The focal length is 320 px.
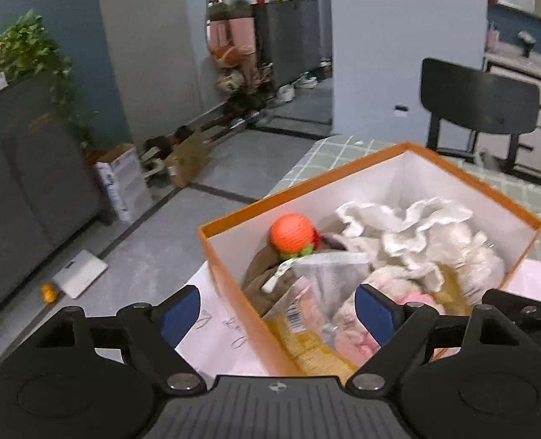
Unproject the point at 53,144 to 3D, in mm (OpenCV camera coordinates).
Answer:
(-1016, -346, 1193)

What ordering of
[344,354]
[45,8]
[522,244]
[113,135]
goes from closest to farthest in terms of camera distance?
[344,354], [522,244], [45,8], [113,135]

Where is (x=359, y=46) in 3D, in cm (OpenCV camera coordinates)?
(52.4, -102.3, 161.3)

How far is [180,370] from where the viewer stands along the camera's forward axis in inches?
2.60

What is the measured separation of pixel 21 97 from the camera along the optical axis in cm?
95.9

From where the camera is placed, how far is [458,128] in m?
1.612

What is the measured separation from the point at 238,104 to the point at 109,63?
115.3 centimetres

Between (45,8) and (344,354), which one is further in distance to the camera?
(45,8)

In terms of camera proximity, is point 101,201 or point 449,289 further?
point 101,201

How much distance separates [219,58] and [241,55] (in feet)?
0.630

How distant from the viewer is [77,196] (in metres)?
1.416

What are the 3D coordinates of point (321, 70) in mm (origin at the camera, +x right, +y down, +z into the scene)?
(598, -1765, 3428)

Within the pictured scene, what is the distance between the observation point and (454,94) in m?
0.755

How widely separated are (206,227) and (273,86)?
275.6 cm

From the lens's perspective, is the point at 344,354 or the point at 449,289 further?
the point at 449,289

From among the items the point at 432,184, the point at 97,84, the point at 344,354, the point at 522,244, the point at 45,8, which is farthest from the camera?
the point at 97,84

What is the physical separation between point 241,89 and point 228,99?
151 mm

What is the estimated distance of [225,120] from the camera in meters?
2.407

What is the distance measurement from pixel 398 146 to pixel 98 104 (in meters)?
1.859

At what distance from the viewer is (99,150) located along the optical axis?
154.0cm

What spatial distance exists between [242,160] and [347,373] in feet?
6.282

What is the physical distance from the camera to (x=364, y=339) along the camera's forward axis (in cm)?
23.3

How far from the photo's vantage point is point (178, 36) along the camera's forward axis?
2015 millimetres
